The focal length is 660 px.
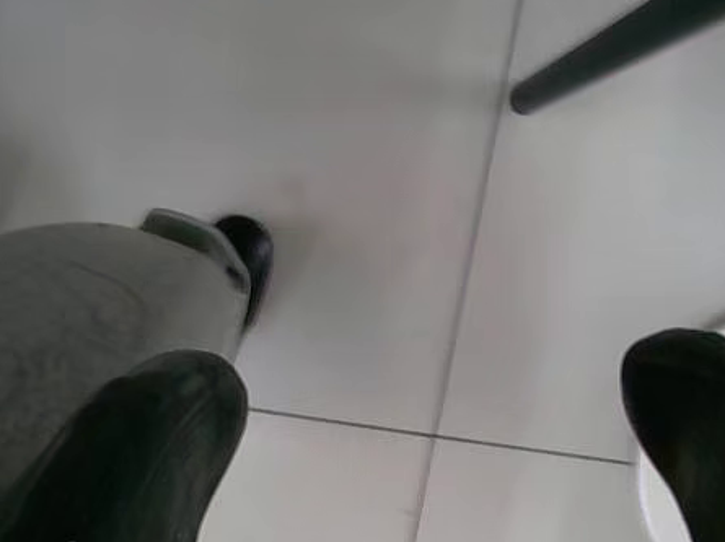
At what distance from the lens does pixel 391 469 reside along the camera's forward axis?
0.65 meters

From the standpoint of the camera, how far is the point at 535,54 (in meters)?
0.59

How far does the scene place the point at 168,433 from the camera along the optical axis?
74 millimetres

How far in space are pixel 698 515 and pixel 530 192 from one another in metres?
0.56

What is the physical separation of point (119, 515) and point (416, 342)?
1.823ft

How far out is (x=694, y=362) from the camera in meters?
0.09

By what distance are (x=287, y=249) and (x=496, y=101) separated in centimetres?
22.9

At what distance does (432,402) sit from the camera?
61.6cm

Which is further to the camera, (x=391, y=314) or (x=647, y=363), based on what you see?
(x=391, y=314)

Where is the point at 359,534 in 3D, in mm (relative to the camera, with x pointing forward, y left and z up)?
(641, 3, -263)

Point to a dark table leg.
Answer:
[704, 5]

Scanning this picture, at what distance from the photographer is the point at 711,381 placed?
8.2 cm

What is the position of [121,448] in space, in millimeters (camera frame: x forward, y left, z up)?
(68, 25, -19)

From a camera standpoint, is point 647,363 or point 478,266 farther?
point 478,266

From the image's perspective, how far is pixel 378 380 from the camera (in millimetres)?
610

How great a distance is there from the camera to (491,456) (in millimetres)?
655

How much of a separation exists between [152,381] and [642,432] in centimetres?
7.0
